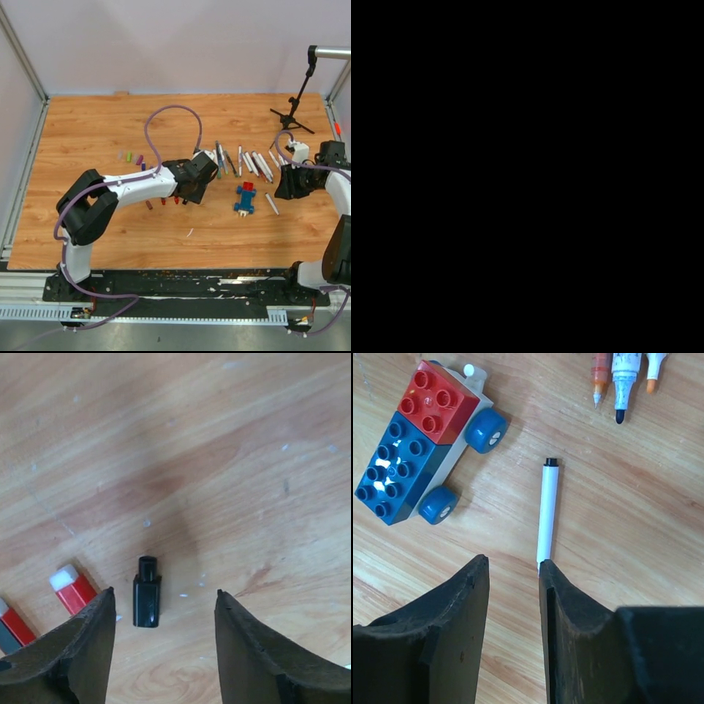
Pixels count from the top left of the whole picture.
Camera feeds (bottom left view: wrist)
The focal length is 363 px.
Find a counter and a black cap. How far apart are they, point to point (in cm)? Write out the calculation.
Counter: pixel (328, 469), depth ≈ 15.6 cm
Black cap: pixel (146, 596), depth ≈ 17.0 cm
Offset across the image ≈ 9.8 cm
Depth offset = 17.0 − 15.6 = 1.4 cm
Straight-line distance = √(offset across the image² + depth offset²) = √(9.8² + 1.4²) = 9.9 cm
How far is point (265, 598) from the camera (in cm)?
17.8
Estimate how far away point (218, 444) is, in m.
0.155
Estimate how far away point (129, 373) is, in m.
0.147
